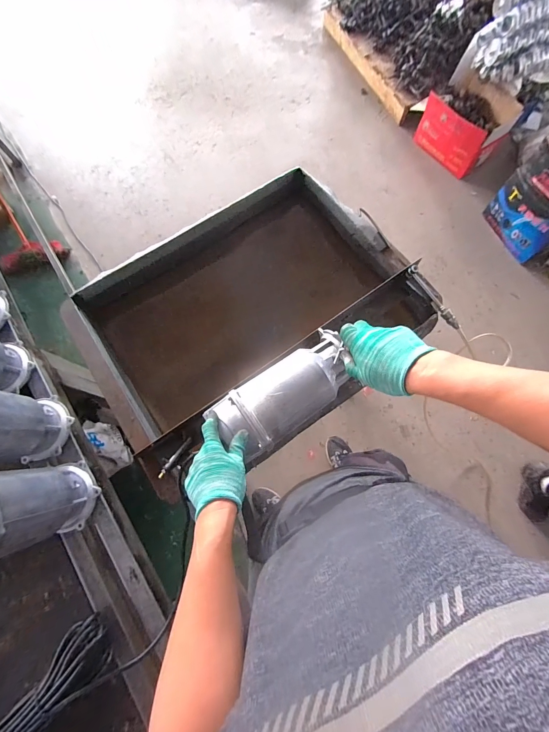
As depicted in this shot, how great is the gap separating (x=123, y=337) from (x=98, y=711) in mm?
749

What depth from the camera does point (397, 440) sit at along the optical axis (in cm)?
143.7

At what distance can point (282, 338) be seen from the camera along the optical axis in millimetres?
1029

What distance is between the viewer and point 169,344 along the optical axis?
908mm

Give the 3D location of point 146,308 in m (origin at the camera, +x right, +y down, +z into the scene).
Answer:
(-0.361, -0.164, 0.856)

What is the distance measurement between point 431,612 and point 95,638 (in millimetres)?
621

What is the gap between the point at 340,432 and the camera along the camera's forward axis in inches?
56.85

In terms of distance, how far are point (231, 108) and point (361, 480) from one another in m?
2.528

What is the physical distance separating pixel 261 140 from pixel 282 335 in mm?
1587

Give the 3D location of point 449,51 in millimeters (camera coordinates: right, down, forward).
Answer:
(1040, -1867, 1800)

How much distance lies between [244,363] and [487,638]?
2.932 ft

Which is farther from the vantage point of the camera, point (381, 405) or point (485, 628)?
point (381, 405)

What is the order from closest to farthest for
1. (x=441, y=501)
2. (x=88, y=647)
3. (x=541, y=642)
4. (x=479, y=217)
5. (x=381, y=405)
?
(x=541, y=642) → (x=441, y=501) → (x=88, y=647) → (x=381, y=405) → (x=479, y=217)

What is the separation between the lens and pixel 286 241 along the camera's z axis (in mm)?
950

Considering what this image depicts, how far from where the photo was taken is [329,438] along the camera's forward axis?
4.586 feet

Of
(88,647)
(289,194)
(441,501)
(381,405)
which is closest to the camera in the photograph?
(441,501)

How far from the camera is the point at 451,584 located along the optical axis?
200mm

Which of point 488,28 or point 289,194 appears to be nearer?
point 289,194

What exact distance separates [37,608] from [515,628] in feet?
2.569

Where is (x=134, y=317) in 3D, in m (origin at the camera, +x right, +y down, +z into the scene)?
(-0.388, -0.133, 0.839)

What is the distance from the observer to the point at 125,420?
25.90 inches

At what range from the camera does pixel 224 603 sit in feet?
1.176

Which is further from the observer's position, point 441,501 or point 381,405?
point 381,405
